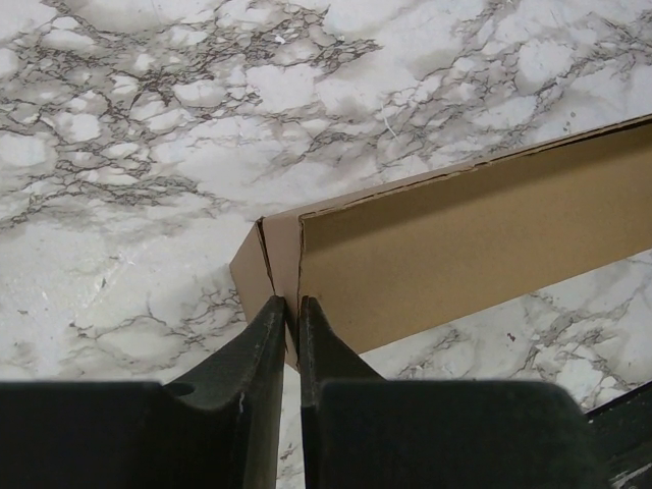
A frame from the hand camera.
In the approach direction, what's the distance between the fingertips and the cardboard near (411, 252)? Something like 3.4 cm.
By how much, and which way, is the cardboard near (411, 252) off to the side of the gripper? 4.7 cm right to line up with the cardboard near (411, 252).
